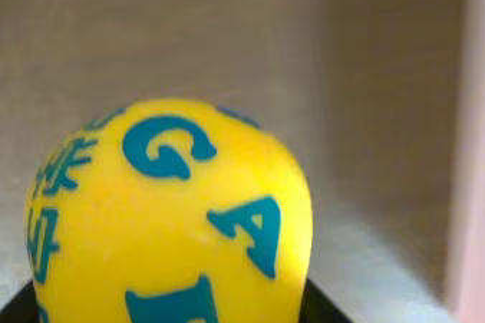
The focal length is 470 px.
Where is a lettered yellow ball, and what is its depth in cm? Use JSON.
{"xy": [170, 206], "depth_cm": 6.6}
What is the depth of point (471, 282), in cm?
22.3
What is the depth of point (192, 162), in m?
0.07
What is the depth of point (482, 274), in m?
0.22
